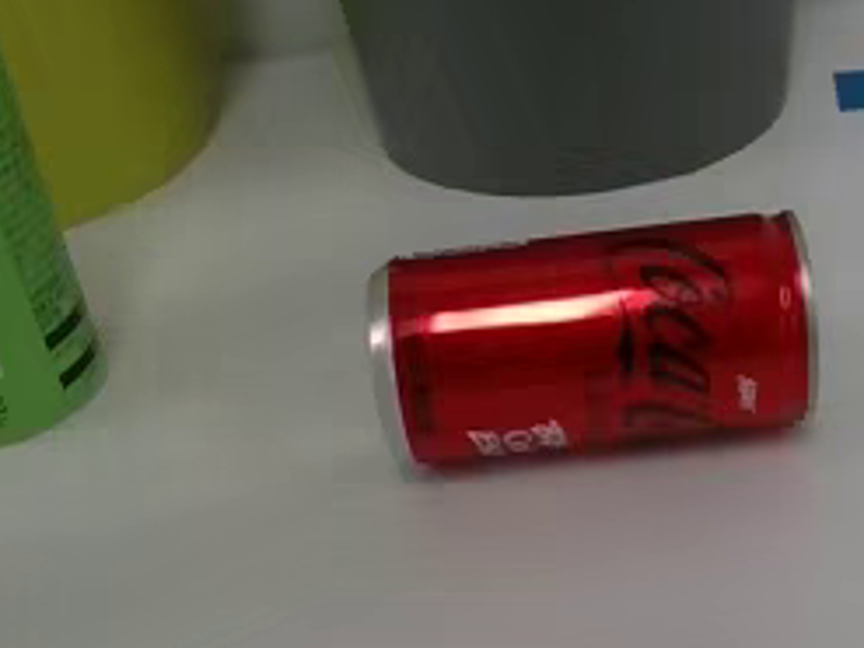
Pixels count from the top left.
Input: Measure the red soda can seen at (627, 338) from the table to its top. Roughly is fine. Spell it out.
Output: Five centimetres.
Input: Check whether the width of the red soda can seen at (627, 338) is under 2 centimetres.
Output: Nope.
